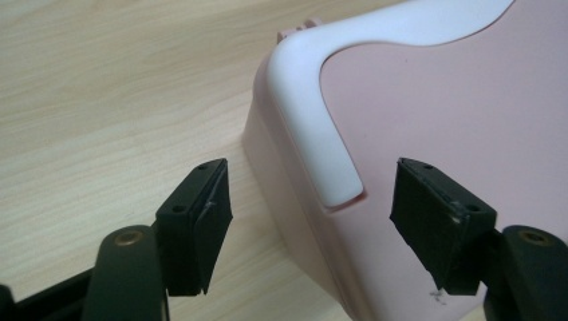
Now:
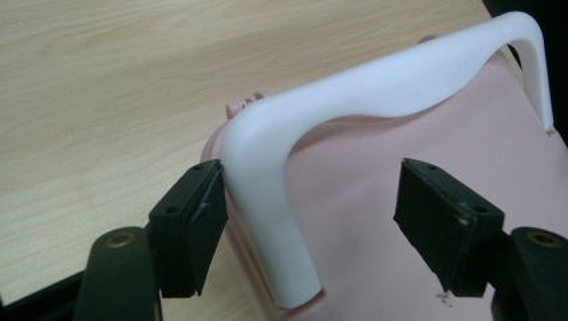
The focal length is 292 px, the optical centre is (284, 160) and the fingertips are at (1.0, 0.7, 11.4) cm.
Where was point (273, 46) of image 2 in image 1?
[312, 0]
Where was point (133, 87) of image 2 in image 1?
[177, 41]
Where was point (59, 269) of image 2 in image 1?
[120, 205]
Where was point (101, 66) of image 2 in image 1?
[147, 20]
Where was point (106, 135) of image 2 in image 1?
[154, 86]
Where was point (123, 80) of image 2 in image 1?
[168, 34]
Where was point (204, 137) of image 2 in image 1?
[244, 89]
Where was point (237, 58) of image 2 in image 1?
[276, 12]
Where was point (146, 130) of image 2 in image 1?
[191, 82]
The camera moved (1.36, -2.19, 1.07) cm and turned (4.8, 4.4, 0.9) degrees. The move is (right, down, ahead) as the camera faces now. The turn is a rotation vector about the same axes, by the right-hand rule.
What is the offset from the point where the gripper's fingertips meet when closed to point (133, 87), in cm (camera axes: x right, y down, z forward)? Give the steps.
Same point in image 1: (177, 41)
Lens distortion: small
Without the rotation = (177, 41) rotated by (-4.8, -4.4, -0.9) degrees = (153, 67)
Disparity in x = 153 - 133 = 20 px
Pixels from centre = 153 - 284 = -131 px
Depth = (focal length * move right - pixels from centre * move ahead) / disparity = (292 * 1.36 - (-131) * 1.07) / 20 = (397.12 - (-140.17)) / 20 = 537.29 / 20 = 26.9 cm
Right of the camera = (x - centre x) * depth / focal length = (133 - 284) * 26.9 / 292 = -13.9 cm
Down from the camera = (y - centre y) * depth / focal length = (87 - 160) * 26.9 / 292 = -6.7 cm
From the fingertips = (right, down, depth) - fingertips = (-13.9, -6.7, 26.9) - (1.0, 0.7, 11.4) = (-14.9, -7.4, 15.5) cm
Would the fingertips close on that exact spot? no
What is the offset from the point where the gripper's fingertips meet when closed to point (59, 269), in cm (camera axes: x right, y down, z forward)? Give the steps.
Same point in image 1: (120, 205)
Lens distortion: small
Without the rotation = (120, 205) rotated by (-4.8, -4.4, -0.9) degrees = (87, 236)
Disparity in y = 236 - 269 = -33 px
Pixels from centre = 236 - 160 = 76 px
Depth = (focal length * move down - pixels from centre * move ahead) / disparity = (292 * (-2.19) - 76 * 1.07) / (-33) = (-639.48 - 81.32) / (-33) = -720.8 / (-33) = 21.8 cm
Right of the camera ~ -17.0 cm
Down from the camera ~ 8.2 cm
From the fingertips = (right, down, depth) - fingertips = (-17.0, 8.2, 21.8) - (1.0, 0.7, 11.4) = (-18.0, 7.5, 10.4) cm
Would the fingertips close on that exact spot? no
